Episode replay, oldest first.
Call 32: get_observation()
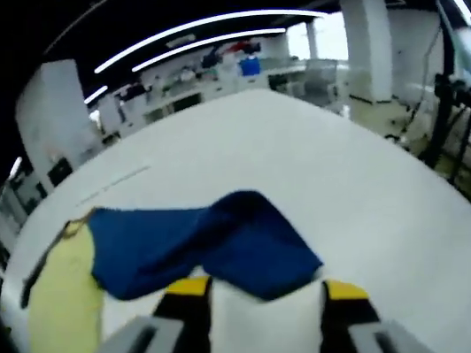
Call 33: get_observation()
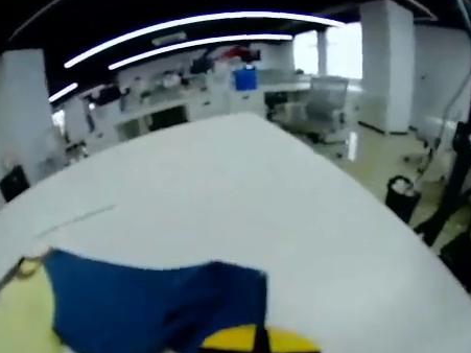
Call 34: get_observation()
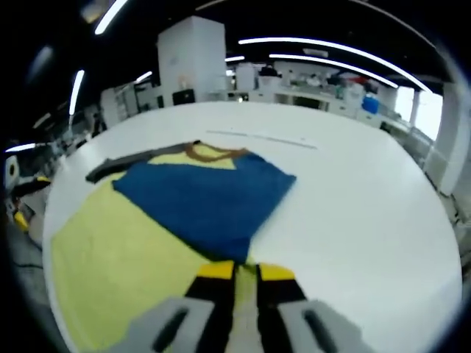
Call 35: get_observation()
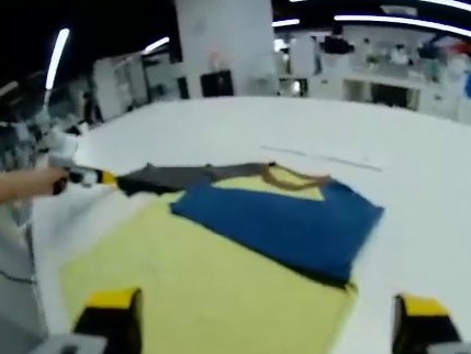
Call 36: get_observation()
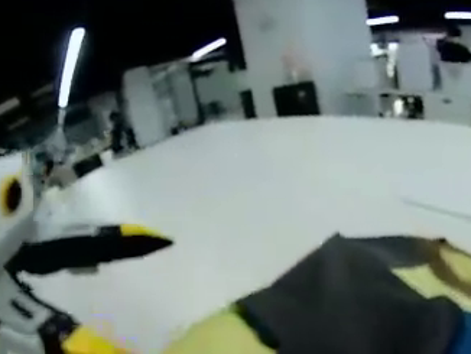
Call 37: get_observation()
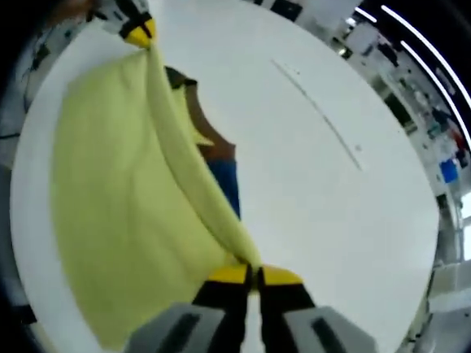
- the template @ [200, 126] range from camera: 0.2 m.
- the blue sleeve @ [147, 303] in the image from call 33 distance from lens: 0.2 m.
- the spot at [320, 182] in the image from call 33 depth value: 0.3 m.
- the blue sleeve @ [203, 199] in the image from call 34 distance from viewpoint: 0.2 m.
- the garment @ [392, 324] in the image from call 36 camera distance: 0.2 m.
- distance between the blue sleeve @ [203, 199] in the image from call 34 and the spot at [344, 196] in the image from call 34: 0.2 m.
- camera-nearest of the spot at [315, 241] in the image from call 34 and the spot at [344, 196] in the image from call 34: The spot at [315, 241] in the image from call 34.
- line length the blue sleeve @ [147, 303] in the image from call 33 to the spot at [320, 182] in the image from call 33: 0.3 m.
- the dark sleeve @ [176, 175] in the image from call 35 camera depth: 0.5 m.
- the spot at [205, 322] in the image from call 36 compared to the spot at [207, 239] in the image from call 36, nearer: The spot at [205, 322] in the image from call 36.
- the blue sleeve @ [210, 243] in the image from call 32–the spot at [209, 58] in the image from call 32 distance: 6.7 m.
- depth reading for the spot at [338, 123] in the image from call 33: 1.9 m.
